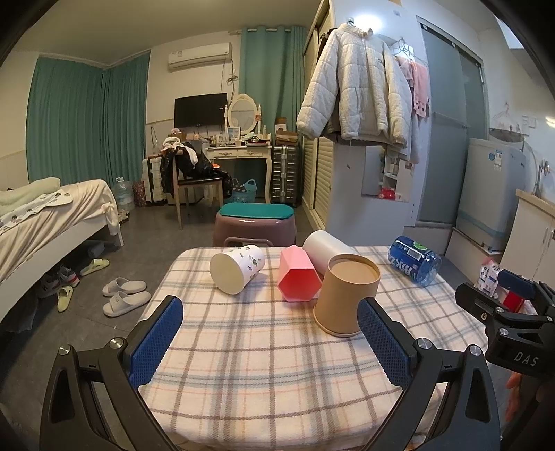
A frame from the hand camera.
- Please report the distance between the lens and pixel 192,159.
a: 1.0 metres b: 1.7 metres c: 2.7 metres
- b
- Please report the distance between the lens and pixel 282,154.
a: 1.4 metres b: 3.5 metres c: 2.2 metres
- c
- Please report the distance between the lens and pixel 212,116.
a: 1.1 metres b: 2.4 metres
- b
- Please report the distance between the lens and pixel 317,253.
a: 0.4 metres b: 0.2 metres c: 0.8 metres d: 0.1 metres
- a
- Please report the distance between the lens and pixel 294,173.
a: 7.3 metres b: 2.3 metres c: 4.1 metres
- b
